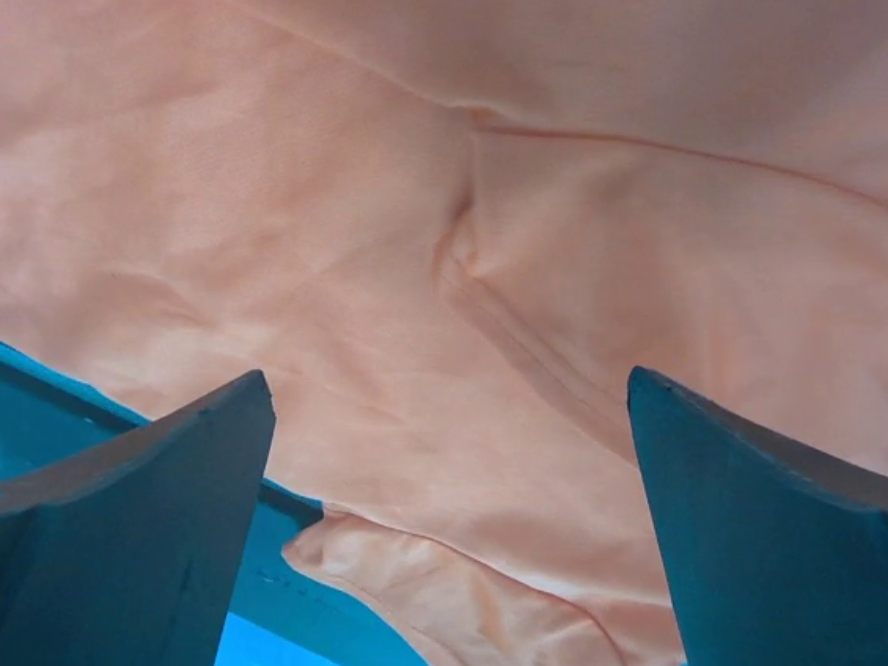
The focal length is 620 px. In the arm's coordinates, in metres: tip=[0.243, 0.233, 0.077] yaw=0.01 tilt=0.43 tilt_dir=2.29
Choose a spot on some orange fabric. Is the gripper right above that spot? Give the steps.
Orange fabric: at (440, 175)
Spot straight below the gripper: (511, 262)
Error right in the image ≈ -0.024 m
Error up in the image ≈ 0.027 m
Image right, in the arm's axes = (cos(yaw), sin(yaw)) = (cos(0.01), sin(0.01)) = (1.000, 0.010)
Image up, in the arm's axes = (-sin(yaw), cos(yaw)) = (-0.010, 1.000)
Move = error right × image right + error up × image up = -0.024 × (1.000, 0.010) + 0.027 × (-0.010, 1.000) = (-0.024, 0.027) m
New position = tip + move = (0.243, 0.233) + (-0.024, 0.027) = (0.219, 0.260) m
Length of the move = √((-0.024)² + 0.027²) = 0.036 m
Lined up (within 0.02 m)? 0.036 ≥ 0.02, so no
